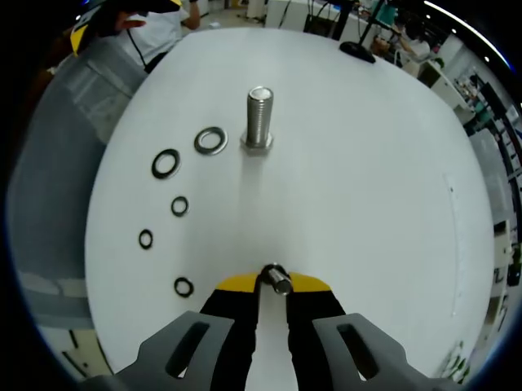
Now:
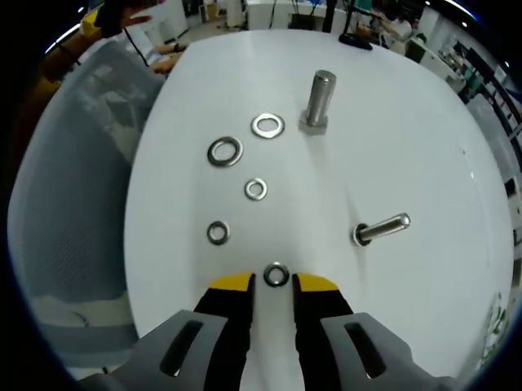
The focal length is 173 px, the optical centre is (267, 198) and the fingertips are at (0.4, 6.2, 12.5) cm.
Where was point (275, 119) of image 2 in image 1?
[220, 134]
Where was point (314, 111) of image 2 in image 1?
[253, 131]
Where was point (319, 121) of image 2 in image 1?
[260, 142]
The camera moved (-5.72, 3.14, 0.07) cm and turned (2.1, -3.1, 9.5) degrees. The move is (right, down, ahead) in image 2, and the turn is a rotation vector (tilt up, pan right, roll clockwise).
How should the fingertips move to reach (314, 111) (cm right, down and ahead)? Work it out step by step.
Same point in image 1: (253, 131)
Lens distortion: too large to triangulate
Estimated depth ≈ 14.3 cm
Right of the camera ≈ 4.3 cm
Down from the camera ≈ -8.2 cm
Offset = (right, down, depth) − fingertips = (4.3, -8.2, 14.3) − (0.4, 6.2, 12.5) = (3.9, -14.4, 1.8) cm
Between the fingers? no
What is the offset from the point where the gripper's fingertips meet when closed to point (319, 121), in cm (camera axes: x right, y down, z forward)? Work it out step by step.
Same point in image 1: (260, 142)
Lens distortion: too large to triangulate
Estimated depth ≈ 15.3 cm
Right of the camera ≈ 5.1 cm
Down from the camera ≈ -7.6 cm
Offset = (right, down, depth) − fingertips = (5.1, -7.6, 15.3) − (0.4, 6.2, 12.5) = (4.7, -13.8, 2.8) cm
Between the fingers? no
